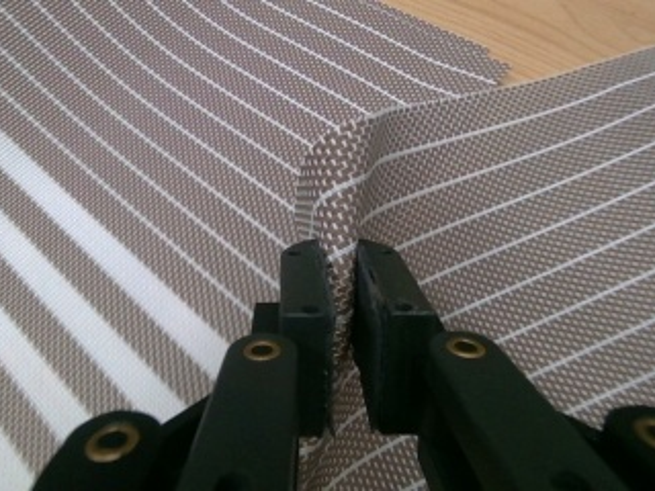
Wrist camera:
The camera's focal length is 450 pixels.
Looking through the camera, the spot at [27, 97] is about 7.2 inches away.
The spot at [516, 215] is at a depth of 6.1 inches.
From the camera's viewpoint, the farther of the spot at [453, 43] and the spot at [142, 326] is the spot at [453, 43].
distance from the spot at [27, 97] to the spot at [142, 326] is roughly 4.7 inches
